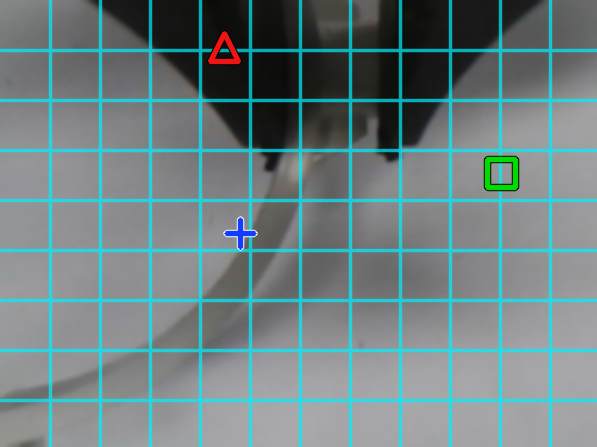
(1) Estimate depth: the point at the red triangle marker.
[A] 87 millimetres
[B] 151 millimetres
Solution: [A] 87 millimetres
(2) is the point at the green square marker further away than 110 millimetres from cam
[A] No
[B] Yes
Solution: [B] Yes
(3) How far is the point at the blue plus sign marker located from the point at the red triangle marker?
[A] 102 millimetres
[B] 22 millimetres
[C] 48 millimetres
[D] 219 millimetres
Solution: [A] 102 millimetres
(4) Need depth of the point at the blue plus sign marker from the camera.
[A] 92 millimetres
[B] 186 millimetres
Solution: [B] 186 millimetres
